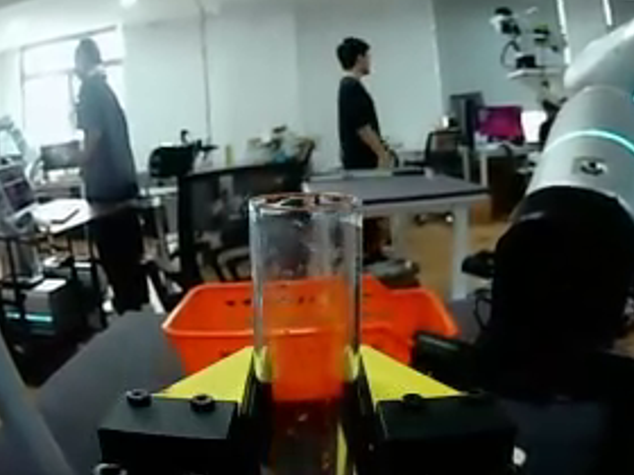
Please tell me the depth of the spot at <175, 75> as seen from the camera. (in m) approximately 4.687 meters
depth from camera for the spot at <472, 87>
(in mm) approximately 4885 millimeters
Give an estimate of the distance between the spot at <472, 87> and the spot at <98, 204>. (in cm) approximately 411.4 centimeters
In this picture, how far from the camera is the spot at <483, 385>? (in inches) approximately 8.6 inches
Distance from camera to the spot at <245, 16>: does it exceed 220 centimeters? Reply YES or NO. YES
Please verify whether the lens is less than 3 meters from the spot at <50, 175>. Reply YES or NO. NO
